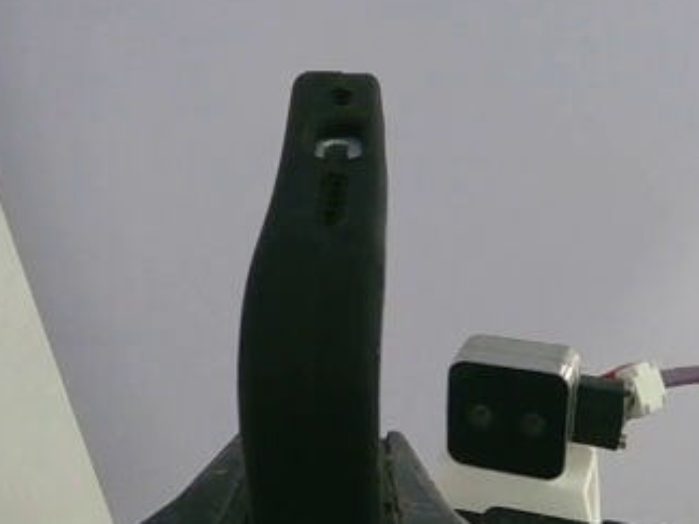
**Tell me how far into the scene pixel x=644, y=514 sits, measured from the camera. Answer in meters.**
0.791

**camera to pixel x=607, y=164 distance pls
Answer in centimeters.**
80.7

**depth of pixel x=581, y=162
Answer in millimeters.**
808

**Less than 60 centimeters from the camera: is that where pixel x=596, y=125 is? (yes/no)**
No

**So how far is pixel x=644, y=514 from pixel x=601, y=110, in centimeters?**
35.2

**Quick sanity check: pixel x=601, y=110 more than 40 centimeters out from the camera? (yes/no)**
Yes

